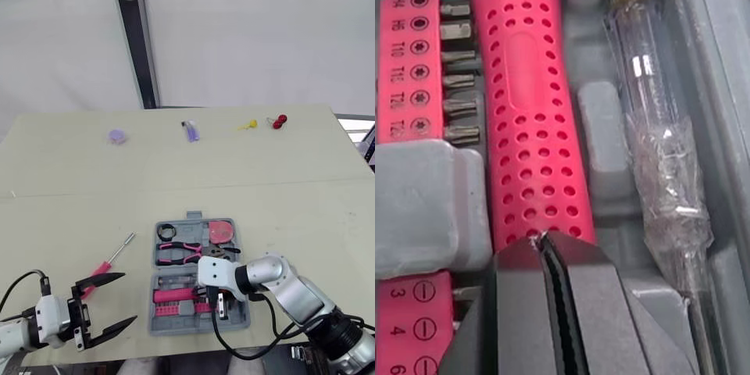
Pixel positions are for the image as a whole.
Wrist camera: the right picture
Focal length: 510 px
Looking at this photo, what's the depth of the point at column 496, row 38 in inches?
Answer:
5.1 inches
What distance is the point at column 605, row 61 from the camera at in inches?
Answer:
5.4 inches
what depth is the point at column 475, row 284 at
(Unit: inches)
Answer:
4.4 inches
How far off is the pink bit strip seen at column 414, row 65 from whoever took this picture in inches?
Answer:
5.0 inches
